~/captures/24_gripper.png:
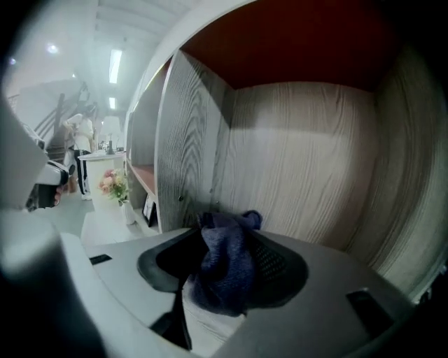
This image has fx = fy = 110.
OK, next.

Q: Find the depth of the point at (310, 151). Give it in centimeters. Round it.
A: It's 12cm away.
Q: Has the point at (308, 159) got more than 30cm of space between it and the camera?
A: No
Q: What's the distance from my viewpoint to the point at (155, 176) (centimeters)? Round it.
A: About 12cm from the camera.
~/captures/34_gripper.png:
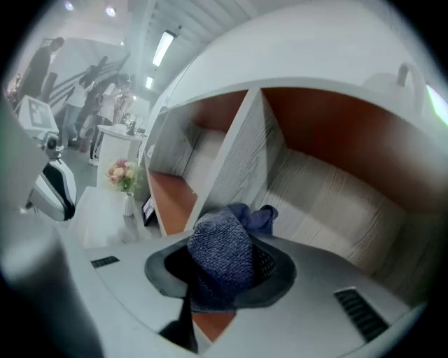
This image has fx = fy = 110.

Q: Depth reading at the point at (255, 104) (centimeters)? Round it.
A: I'd say 8cm.
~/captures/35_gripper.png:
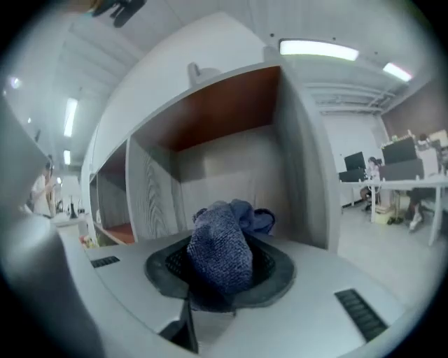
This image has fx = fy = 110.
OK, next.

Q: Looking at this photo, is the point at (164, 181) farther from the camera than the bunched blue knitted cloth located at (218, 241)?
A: Yes
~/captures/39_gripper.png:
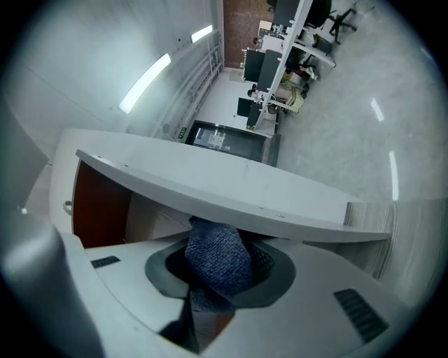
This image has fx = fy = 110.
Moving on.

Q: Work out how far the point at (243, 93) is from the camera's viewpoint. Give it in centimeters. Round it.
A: It's roughly 324cm from the lens.
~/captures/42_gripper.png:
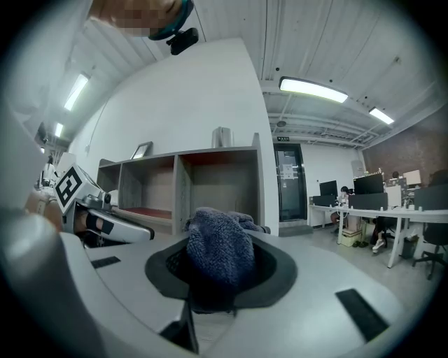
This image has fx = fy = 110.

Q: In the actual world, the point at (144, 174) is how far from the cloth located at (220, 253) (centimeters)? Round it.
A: About 60cm, straight-line.
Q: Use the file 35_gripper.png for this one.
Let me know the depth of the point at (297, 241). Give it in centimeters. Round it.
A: 14cm from the camera.
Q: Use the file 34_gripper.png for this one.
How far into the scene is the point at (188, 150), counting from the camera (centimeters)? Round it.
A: 38cm or so.
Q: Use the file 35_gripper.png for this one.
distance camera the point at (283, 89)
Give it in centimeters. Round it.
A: Estimated at 9cm.
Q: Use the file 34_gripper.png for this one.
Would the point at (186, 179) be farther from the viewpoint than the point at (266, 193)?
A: Yes
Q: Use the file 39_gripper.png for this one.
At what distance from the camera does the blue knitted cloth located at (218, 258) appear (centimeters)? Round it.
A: Roughly 6cm from the viewpoint.
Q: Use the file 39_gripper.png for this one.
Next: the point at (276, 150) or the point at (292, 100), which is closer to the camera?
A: Closer: the point at (292, 100)
